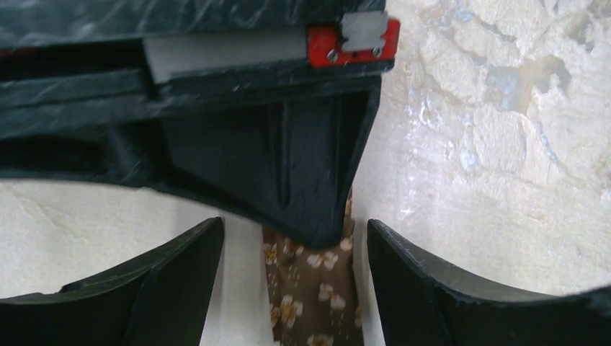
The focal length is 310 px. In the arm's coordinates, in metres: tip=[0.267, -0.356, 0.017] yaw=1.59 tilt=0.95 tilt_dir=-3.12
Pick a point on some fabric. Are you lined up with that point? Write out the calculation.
Fabric: at (315, 311)
Going straight down, the gripper lands at: (294, 225)
Gap right in the image: about 0.010 m
Gap up in the image: about -0.035 m
Image right, in the arm's axes = (cos(yaw), sin(yaw)) = (cos(1.59), sin(1.59)) = (-0.019, 1.000)
Image up, in the arm's axes = (-sin(yaw), cos(yaw)) = (-1.000, -0.019)
Move = gap right * image right + gap up * image up = 0.010 * (-0.019, 1.000) + (-0.035) * (-1.000, -0.019) = (0.035, 0.011) m
New position = tip + move = (0.267, -0.356) + (0.035, 0.011) = (0.302, -0.345) m
Length of the move = sqrt(0.035^2 + 0.011^2) = 0.037 m
Lined up (within 0.02 m)? 0.037 >= 0.02, so no
